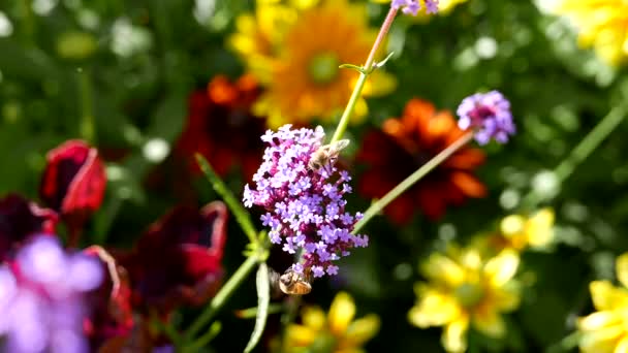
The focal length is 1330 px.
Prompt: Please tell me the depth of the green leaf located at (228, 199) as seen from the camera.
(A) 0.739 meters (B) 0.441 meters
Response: B

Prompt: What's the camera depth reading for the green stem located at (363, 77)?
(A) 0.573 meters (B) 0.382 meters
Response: B

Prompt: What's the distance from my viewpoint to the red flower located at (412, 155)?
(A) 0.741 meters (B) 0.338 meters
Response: A

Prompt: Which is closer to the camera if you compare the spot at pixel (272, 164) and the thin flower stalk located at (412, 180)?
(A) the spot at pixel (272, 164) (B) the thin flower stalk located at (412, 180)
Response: A

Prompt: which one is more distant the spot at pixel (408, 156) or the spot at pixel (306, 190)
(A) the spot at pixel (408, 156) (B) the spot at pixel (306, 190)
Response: A

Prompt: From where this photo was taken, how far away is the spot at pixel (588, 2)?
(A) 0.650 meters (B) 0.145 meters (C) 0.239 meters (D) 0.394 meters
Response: A

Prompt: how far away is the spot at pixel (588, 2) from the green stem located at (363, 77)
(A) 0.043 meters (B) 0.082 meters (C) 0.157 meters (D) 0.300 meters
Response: D

